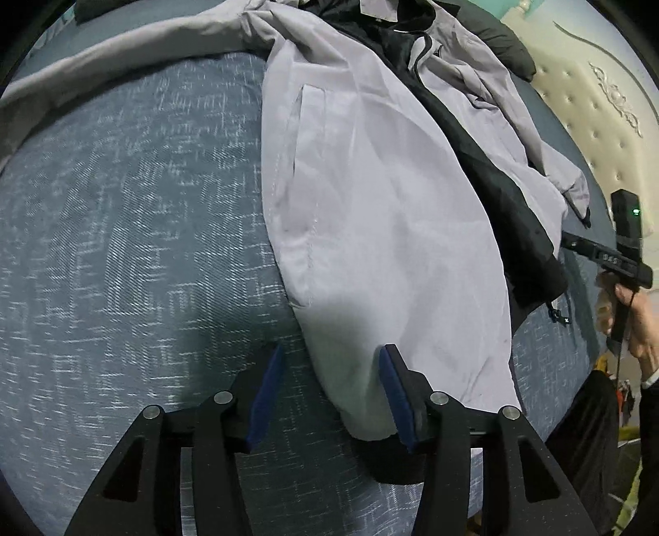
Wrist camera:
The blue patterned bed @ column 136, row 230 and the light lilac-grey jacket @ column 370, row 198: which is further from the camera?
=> the light lilac-grey jacket
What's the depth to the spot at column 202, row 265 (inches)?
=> 4.2 inches
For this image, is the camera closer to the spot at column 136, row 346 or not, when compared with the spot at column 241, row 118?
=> yes
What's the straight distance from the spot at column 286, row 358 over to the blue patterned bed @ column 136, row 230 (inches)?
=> 3.8 inches
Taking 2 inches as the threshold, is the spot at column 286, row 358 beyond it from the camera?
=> yes
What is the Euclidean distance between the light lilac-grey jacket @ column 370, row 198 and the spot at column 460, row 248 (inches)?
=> 2.5 inches
